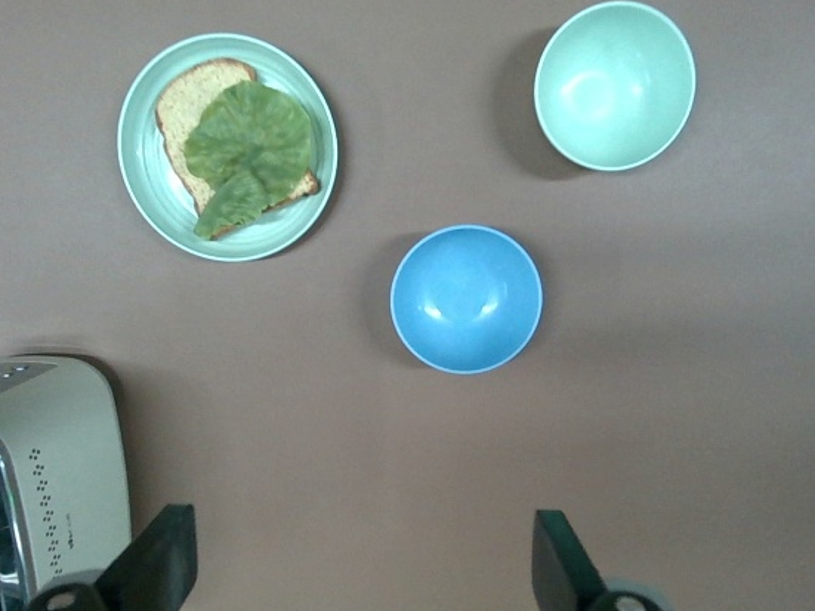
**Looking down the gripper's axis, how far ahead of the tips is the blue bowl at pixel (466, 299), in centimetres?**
39.5 cm.

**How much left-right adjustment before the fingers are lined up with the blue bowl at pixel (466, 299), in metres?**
Right: 0.073 m.

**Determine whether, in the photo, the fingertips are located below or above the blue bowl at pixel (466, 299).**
Below.

